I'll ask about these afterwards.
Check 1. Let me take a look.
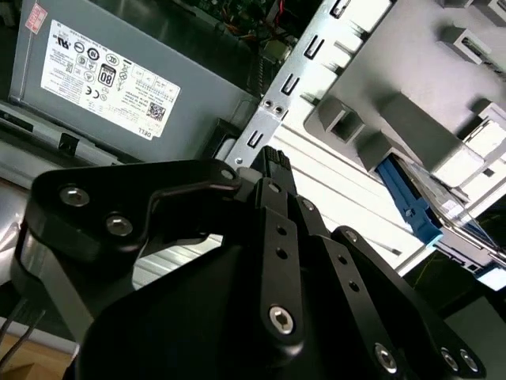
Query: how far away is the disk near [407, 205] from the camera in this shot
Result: 27.1 cm.
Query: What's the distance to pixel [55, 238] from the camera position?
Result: 6.9 cm.
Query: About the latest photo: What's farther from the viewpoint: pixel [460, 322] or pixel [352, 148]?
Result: Pixel [460, 322].
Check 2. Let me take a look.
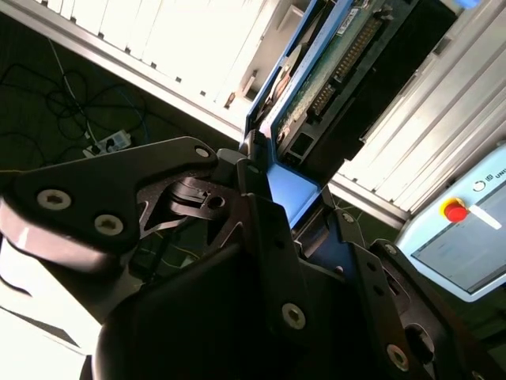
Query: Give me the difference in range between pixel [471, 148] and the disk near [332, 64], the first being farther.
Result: 36.0 cm.
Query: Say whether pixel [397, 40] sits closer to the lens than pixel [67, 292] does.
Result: No.
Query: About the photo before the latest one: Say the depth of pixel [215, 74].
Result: 18.4 cm.
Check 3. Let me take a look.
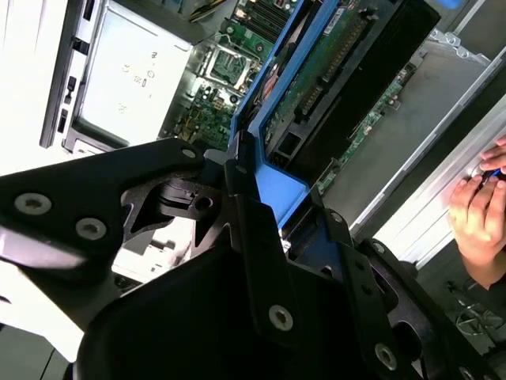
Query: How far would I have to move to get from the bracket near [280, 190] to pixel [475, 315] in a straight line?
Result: 209.4 cm.
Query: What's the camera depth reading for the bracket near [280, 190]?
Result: 13.2 cm.
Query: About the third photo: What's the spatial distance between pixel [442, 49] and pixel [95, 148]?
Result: 36.6 cm.
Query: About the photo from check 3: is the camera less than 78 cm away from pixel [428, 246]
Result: Yes.
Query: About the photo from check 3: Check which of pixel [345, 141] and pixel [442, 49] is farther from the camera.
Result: Pixel [442, 49].
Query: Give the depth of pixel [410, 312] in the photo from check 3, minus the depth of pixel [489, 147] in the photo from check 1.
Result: -24.3 cm.
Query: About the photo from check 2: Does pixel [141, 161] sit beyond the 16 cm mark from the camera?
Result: No.
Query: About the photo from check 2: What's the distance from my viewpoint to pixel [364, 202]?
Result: 53.7 cm.
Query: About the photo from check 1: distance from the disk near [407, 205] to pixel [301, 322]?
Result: 24.0 cm.
